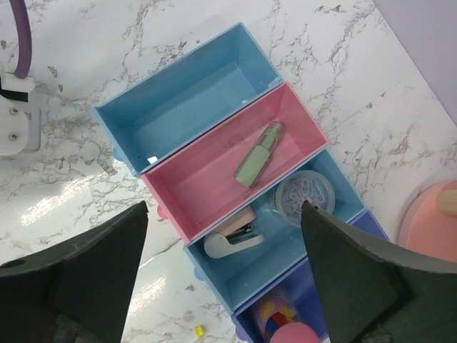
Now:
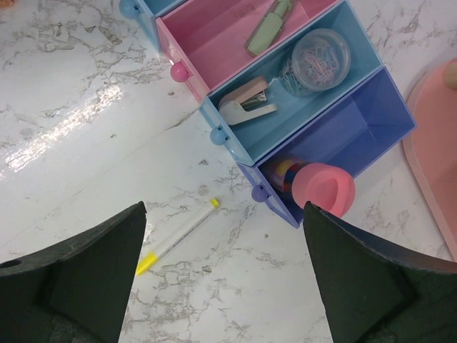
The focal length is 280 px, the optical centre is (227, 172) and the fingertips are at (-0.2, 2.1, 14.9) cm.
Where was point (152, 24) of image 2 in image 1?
[139, 177]
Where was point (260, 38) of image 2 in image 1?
[248, 170]
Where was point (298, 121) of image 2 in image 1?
[282, 264]
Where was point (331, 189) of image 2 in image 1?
out of view
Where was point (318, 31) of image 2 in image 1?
[302, 171]
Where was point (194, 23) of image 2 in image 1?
[183, 161]
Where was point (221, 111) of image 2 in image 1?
[205, 246]
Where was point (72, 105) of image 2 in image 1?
[66, 232]
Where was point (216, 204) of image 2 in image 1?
[201, 334]
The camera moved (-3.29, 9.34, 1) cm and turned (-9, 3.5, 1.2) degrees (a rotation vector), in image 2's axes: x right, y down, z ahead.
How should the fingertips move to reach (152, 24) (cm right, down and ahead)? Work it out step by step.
In image 1: (139, 177)
Lens distortion: small
Corrected for the turn = (139, 177) rotated by (9, -3.5, -1.2) degrees = (119, 134)
Disparity in y = 134 − 24 = 110 px
Pixels from centre = 134 − 172 = -38 px
Depth = (focal length × move down − pixels from centre × move ahead) ÷ disparity = (280 × 9.34 − (-38) × 1) ÷ 110 = (2615.2 − (-38)) ÷ 110 = 2653.2 ÷ 110 = 24.1 cm
Right of the camera = (x − centre x) × depth ÷ focal length = (152 − 227) × 24.1 ÷ 280 = -6.5 cm
Down from the camera = (y − centre y) × depth ÷ focal length = (24 − 172) × 24.1 ÷ 280 = -12.7 cm
Offset = (right, down, depth) − fingertips = (-6.5, -12.7, 24.1) − (-0.2, 2.1, 14.9) = (-6.3, -14.8, 9.2) cm
Would the fingertips close on that exact spot? no
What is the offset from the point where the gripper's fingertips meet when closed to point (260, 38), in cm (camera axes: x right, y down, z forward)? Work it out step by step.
In image 1: (248, 170)
Lens distortion: small
Corrected for the turn = (248, 170) rotated by (9, -3.5, -1.2) degrees = (230, 125)
Disparity in y = 125 − 38 = 87 px
Pixels from centre = 125 − 172 = -47 px
Depth = (focal length × move down − pixels from centre × move ahead) ÷ disparity = (280 × 9.34 − (-47) × 1) ÷ 87 = (2615.2 − (-47)) ÷ 87 = 2662.2 ÷ 87 = 30.6 cm
Right of the camera = (x − centre x) × depth ÷ focal length = (260 − 227) × 30.6 ÷ 280 = 3.6 cm
Down from the camera = (y − centre y) × depth ÷ focal length = (38 − 172) × 30.6 ÷ 280 = -14.6 cm
Offset = (right, down, depth) − fingertips = (3.6, -14.6, 30.6) − (-0.2, 2.1, 14.9) = (3.8, -16.7, 15.7) cm
Would the fingertips close on that exact spot? no
